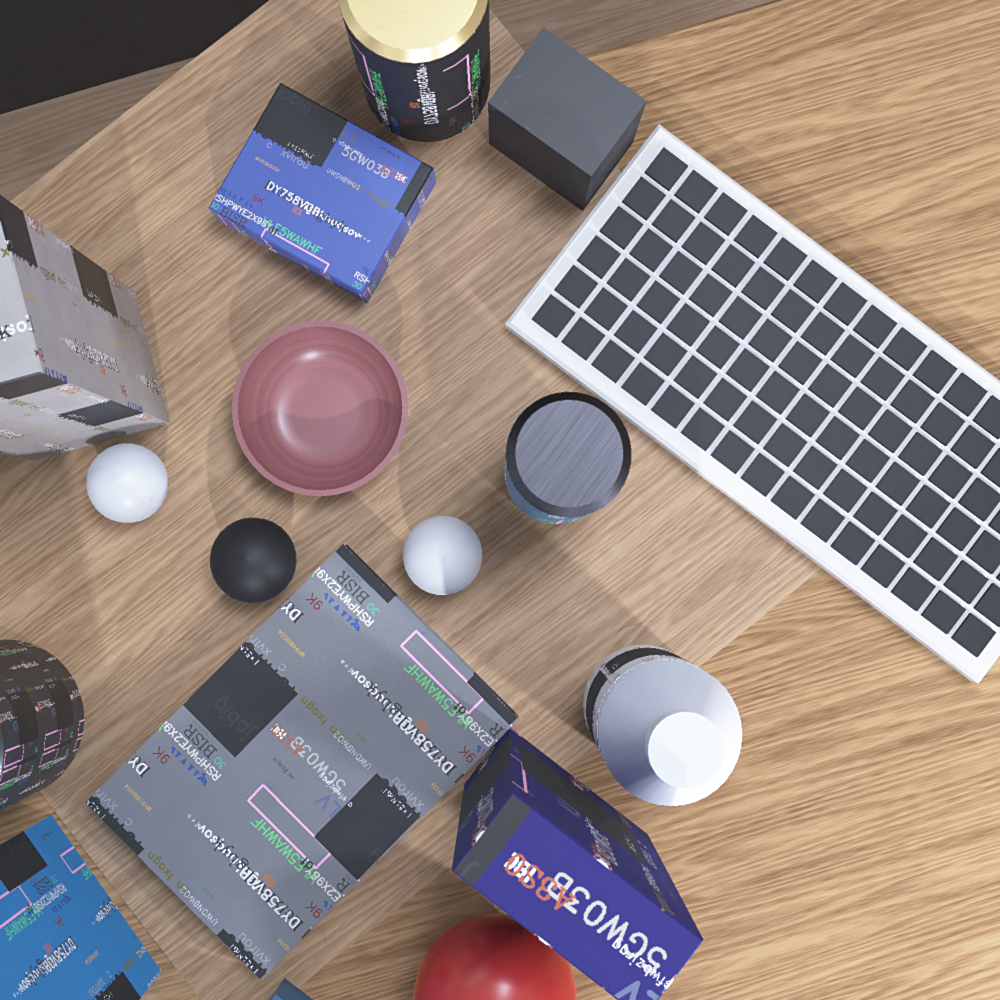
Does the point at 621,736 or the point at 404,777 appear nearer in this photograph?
the point at 621,736

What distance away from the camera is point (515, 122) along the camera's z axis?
0.635m

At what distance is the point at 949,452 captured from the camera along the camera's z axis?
0.679m

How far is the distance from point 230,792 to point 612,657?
0.202m

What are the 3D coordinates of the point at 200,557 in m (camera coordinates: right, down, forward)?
(-0.155, 0.030, 0.691)

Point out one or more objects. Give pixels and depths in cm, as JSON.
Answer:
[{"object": "box", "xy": [572, 871], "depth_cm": 49.7}, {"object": "bottle", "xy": [662, 725], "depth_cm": 52.9}]

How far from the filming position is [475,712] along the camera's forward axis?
26.35 inches

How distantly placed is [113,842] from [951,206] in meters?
0.544

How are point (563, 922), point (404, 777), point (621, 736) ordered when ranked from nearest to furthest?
1. point (563, 922)
2. point (621, 736)
3. point (404, 777)

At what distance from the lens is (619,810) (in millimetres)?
686

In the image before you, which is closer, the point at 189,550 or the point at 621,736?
the point at 621,736

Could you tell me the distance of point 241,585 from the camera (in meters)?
0.651

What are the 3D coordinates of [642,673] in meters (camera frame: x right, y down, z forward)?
(0.061, 0.075, 0.575)

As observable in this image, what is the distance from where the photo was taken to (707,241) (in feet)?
2.232

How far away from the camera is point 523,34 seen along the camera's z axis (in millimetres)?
1324

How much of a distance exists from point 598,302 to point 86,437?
26.5 cm

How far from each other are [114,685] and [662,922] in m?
0.327

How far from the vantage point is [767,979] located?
683mm
